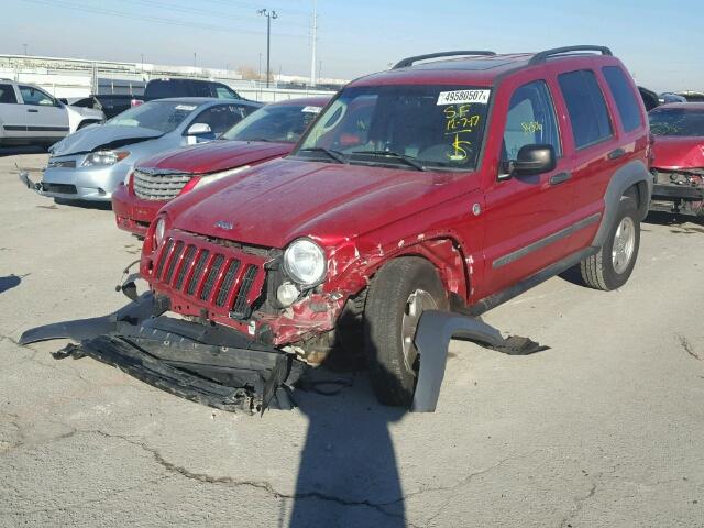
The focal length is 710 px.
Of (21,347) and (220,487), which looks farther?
(21,347)

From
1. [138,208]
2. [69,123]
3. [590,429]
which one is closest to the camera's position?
[590,429]

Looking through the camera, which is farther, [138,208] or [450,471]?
[138,208]

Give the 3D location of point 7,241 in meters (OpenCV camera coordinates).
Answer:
(-3.93, -0.26, 8.12)

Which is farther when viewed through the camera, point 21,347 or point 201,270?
point 21,347

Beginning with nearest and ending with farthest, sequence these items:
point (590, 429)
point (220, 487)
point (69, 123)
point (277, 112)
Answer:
point (220, 487) < point (590, 429) < point (277, 112) < point (69, 123)

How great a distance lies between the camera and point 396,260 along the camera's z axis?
157 inches

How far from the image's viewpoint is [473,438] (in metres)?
3.79

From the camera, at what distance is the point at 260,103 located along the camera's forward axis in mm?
11266

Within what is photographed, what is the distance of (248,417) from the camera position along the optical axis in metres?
4.00

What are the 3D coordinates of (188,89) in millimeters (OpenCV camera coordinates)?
(-4108, -4385, 17922)

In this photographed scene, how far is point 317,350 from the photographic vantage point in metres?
3.96

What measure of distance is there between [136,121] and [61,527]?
332 inches

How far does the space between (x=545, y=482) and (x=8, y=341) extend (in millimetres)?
3781

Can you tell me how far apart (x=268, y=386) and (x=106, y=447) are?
894mm

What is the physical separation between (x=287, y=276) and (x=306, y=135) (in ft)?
6.84

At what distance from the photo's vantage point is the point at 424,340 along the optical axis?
3826 mm

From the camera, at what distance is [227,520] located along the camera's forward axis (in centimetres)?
304

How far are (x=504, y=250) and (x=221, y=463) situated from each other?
2.34 m

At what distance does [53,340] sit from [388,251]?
8.76 ft

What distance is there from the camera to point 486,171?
14.9 ft

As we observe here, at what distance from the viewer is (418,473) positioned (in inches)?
135

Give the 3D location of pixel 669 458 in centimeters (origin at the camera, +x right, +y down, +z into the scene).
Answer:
(160, 98, 360)
